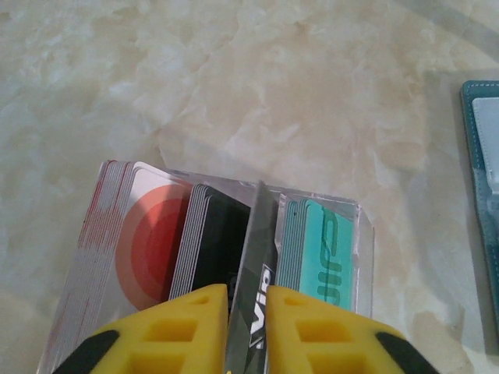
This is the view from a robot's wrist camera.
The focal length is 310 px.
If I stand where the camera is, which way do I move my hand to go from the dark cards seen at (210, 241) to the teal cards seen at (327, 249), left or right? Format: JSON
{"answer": "right"}
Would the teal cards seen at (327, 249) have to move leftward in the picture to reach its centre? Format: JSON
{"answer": "yes"}
